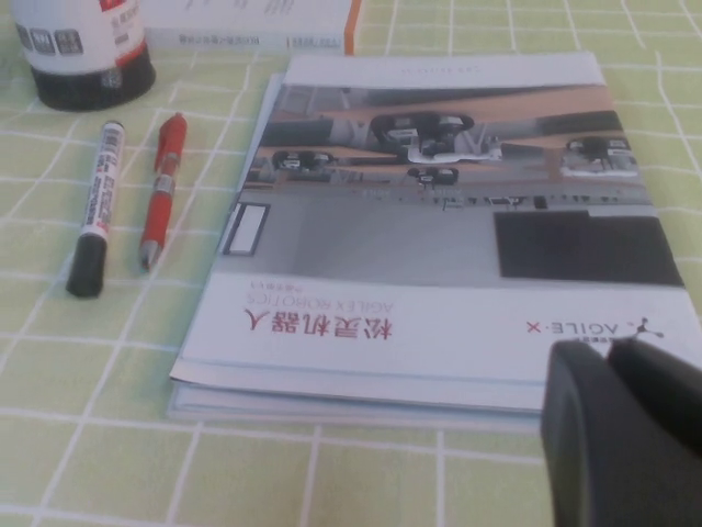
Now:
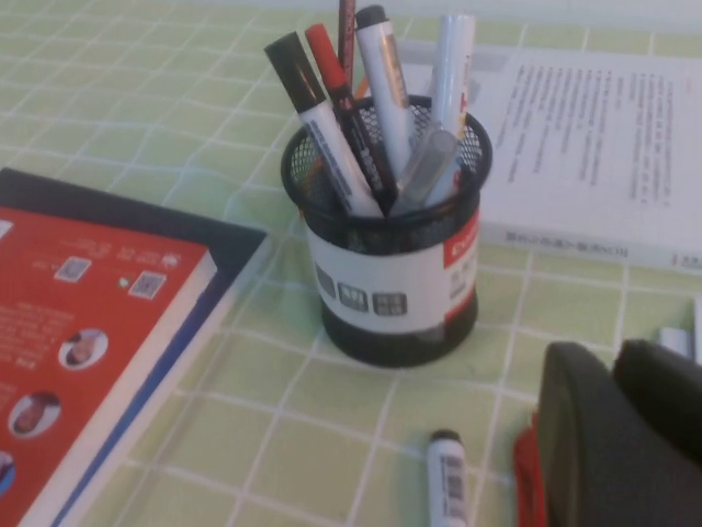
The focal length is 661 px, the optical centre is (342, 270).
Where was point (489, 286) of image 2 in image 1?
[167, 68]
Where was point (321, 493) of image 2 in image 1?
[22, 167]
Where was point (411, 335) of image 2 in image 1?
[92, 75]
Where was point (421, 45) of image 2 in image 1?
out of view
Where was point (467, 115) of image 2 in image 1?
out of view
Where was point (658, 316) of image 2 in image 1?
[270, 70]
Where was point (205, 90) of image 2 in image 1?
out of view
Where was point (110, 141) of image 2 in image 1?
out of view
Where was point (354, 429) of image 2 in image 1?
[52, 138]
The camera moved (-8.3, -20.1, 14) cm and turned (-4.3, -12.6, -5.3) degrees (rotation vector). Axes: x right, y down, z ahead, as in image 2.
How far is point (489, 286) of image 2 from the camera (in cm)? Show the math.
In image 1: (167, 68)
Lens distortion: small
With the camera's turn undone = (167, 68) rotated by (4.3, 12.6, 5.3) degrees = (335, 11)
Shift in y = 11 - 286 = -275 px
Pixels from centre = 11 - 270 = -259 px
Depth = (focal length * move down - pixels from centre * move ahead) / shift = (661 * (-20.1) - (-259) * 14) / (-275) = (-13286.1 - (-3626)) / (-275) = -9660.1 / (-275) = 35.1 cm
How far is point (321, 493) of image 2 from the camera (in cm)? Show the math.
In image 1: (22, 167)
Lens distortion: small
With the camera's turn undone = (22, 167) rotated by (4.3, 12.6, 5.3) degrees = (195, 104)
Shift in y = 104 - 493 = -389 px
Pixels from centre = 104 - 270 = -166 px
Depth = (focal length * move down - pixels from centre * move ahead) / shift = (661 * (-20.1) - (-166) * 14) / (-389) = (-13286.1 - (-2324)) / (-389) = -10962.1 / (-389) = 28.2 cm
